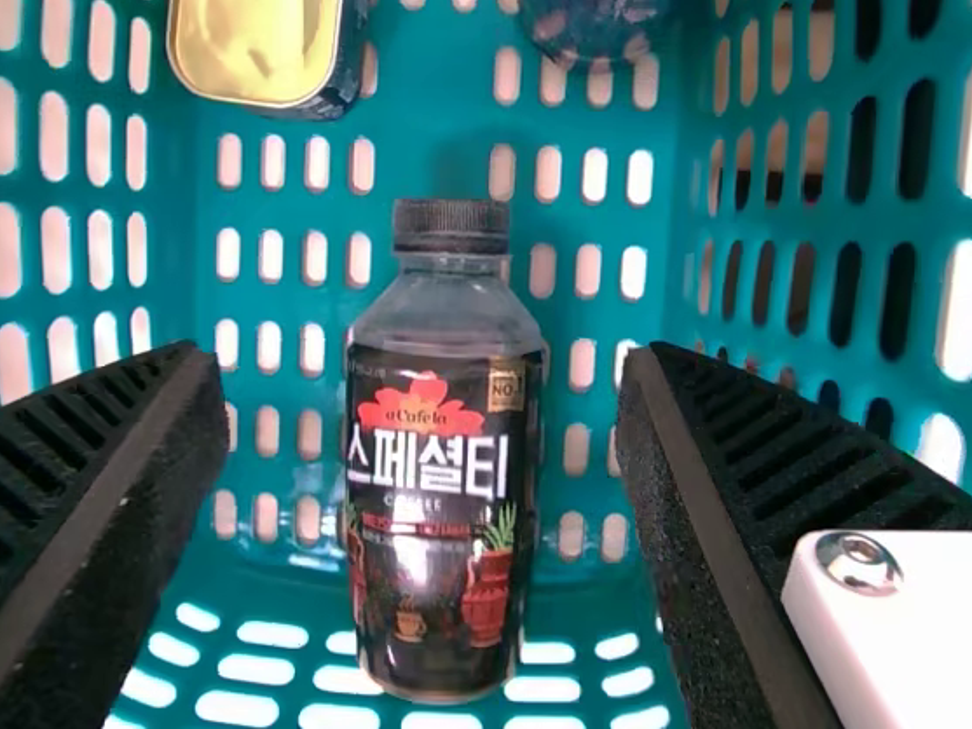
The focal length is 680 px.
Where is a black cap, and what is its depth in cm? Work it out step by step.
Location: (470, 227)
Edge pixels: (393, 226), (508, 226)
Apparent size = 508 - 393 = 115 px
Real size: about 3.8 cm
Depth = focal length * real size / apparent size = 680 * 3.8 / 115 = 22.5 cm
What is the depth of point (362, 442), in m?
0.215
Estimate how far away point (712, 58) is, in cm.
23.6
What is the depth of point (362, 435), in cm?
21.4
